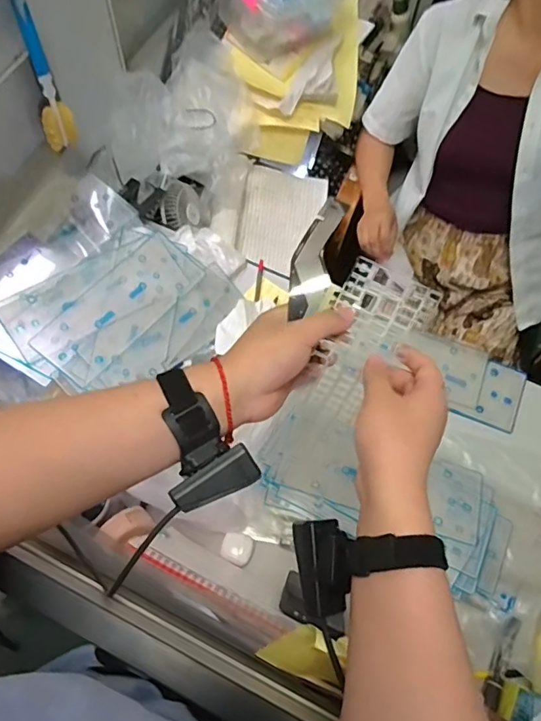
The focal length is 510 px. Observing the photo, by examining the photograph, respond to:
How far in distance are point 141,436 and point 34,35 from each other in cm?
68.5

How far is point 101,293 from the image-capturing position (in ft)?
2.641

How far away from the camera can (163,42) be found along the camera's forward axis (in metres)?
1.079

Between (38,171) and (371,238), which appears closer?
(38,171)

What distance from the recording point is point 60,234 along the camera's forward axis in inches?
32.81

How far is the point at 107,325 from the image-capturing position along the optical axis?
78.2 cm

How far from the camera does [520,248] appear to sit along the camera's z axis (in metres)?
1.130

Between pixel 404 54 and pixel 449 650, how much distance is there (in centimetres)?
112.7

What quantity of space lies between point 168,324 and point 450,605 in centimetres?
61.2

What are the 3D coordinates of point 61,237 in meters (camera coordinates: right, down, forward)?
(-0.333, -0.191, 0.834)

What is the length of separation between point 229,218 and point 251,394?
2.454ft

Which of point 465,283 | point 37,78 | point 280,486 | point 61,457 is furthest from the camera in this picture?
point 465,283

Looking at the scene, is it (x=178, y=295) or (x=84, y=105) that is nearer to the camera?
(x=178, y=295)

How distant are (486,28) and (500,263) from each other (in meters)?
0.428

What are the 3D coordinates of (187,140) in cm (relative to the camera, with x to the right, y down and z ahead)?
(-15.4, -39.7, 98.7)

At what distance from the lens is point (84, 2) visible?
873 mm

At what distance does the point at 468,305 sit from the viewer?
1.185 meters

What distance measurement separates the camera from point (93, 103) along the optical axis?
96.5cm

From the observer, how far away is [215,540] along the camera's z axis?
2.256 ft

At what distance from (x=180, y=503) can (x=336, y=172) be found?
1039 millimetres

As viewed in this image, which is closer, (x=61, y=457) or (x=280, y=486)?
(x=61, y=457)

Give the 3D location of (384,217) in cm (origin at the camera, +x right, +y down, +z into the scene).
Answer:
(22.1, -27.2, 104.4)

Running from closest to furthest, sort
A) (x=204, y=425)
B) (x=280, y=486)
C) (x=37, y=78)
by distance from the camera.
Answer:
(x=204, y=425) < (x=280, y=486) < (x=37, y=78)
